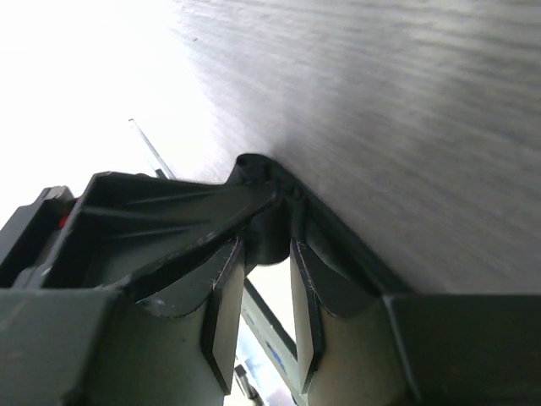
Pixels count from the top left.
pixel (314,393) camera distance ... 82 mm
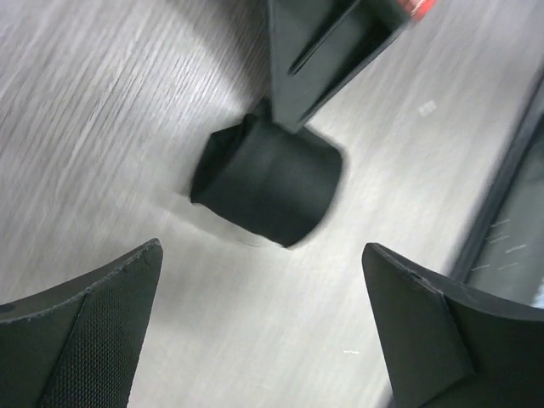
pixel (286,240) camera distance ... 190 mm
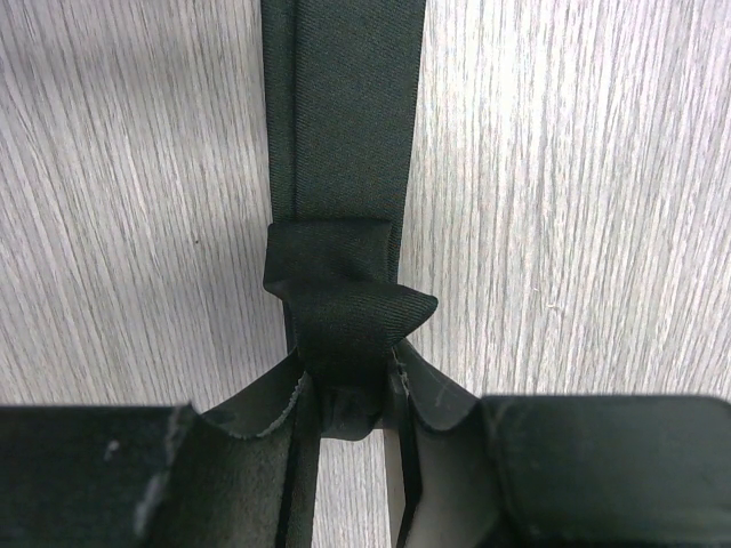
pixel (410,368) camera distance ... 103 mm
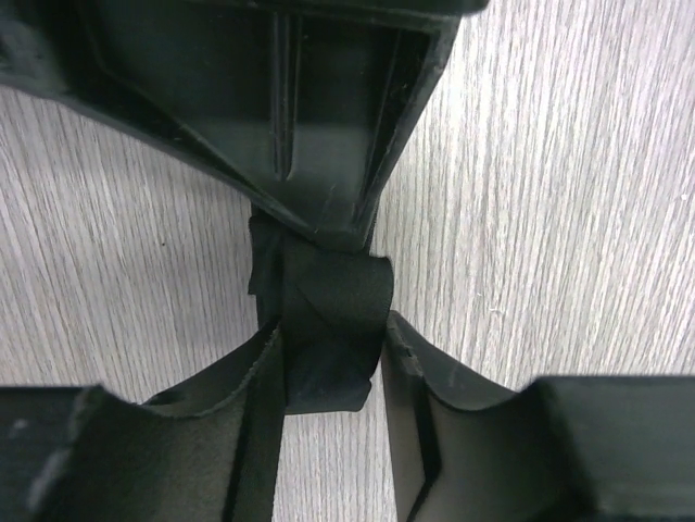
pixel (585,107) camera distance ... 133 mm
